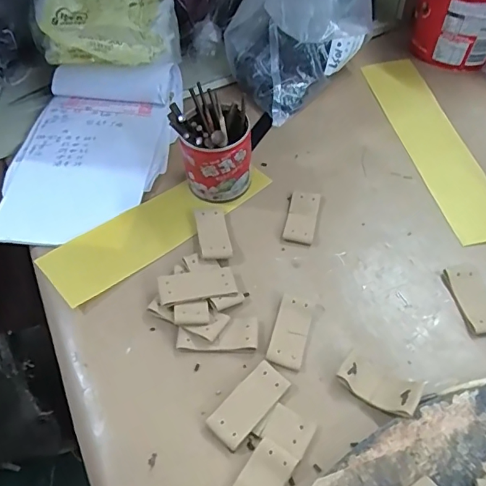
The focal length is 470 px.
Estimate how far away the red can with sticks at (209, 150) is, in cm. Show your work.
Edge pixels: (198, 82), (222, 202)
Actual span ≈ 11.5 cm
Apparent span = √((222 - 198)² + (202 - 82)²) = 122 px
Distance = focal length · actual span / apparent span = 470 · 11.5 / 122 = 44.3 cm
